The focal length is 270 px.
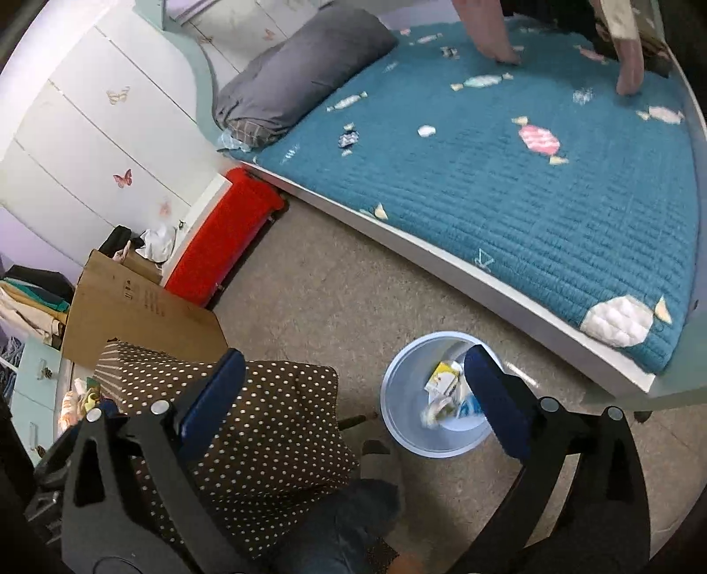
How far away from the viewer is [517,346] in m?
0.619

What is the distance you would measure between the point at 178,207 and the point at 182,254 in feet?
1.211

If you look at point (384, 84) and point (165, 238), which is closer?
point (384, 84)

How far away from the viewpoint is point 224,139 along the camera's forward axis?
126.9 cm

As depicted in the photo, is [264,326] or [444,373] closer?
[444,373]

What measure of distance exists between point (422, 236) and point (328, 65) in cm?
93.3

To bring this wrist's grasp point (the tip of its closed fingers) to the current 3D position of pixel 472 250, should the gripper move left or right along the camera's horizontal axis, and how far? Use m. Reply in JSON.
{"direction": "right", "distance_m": 0.168}

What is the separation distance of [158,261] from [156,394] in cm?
138.3

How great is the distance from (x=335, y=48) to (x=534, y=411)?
1268 millimetres

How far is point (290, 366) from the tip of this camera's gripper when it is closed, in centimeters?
21.5

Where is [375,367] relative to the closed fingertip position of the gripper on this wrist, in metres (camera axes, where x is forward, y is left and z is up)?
(0.692, -0.061, -0.263)

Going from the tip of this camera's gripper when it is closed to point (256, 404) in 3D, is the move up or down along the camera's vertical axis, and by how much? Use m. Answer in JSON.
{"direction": "down", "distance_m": 0.108}

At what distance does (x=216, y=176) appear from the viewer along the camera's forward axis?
1419 mm

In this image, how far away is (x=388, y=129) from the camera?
61.8 centimetres

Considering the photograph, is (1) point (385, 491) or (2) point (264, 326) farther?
(2) point (264, 326)

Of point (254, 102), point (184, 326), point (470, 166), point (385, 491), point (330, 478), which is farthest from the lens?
point (184, 326)

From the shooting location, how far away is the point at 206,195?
52.65 inches

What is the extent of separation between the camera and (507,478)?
46.3 centimetres

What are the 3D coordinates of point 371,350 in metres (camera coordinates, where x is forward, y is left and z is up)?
(0.854, -0.051, -0.253)

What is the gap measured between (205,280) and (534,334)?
1.494m

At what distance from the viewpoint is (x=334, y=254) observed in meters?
1.132

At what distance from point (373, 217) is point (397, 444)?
24.53 inches

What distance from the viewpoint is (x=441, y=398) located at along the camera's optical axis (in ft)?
2.040

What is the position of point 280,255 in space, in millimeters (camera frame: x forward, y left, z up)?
(1337, 379, 82)

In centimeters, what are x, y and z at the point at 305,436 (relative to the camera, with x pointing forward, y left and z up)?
(28.0, 6.0, -19.8)

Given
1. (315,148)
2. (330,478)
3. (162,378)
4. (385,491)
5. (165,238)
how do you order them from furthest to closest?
(165,238)
(315,148)
(385,491)
(330,478)
(162,378)

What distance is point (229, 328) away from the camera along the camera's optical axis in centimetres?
131.2
